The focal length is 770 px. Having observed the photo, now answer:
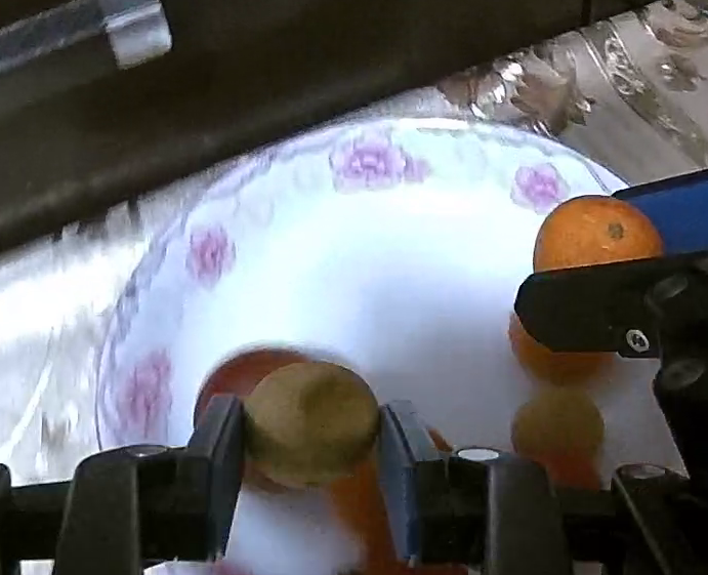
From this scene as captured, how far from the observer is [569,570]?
7.4 centimetres

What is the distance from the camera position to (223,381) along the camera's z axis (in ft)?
0.641

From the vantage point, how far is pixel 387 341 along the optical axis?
239mm

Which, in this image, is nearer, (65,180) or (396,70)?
(65,180)

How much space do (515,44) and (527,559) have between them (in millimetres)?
267

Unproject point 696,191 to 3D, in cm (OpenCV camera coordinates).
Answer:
(7.4, -2.0, 15.2)

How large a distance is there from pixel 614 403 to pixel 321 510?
9.0cm

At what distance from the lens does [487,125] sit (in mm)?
248

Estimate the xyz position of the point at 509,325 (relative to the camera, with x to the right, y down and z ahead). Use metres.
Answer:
(0.046, 0.011, 0.220)

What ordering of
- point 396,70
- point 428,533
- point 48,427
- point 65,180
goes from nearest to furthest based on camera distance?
point 428,533 < point 48,427 < point 65,180 < point 396,70

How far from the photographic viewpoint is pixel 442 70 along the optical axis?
29.8cm

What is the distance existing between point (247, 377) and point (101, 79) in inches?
4.58

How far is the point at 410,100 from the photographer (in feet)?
0.958

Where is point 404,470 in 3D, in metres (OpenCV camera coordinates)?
(0.008, 0.028, 0.112)

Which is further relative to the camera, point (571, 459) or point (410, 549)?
point (571, 459)

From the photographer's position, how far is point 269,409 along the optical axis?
0.140 metres

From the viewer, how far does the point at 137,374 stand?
0.217 metres

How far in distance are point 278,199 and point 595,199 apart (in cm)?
11.8

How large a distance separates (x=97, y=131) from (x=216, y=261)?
64mm

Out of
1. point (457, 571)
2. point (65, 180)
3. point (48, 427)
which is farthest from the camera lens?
point (65, 180)

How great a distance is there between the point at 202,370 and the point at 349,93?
123 mm

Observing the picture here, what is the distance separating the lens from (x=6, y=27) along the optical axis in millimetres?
207

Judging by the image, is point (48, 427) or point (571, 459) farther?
point (48, 427)
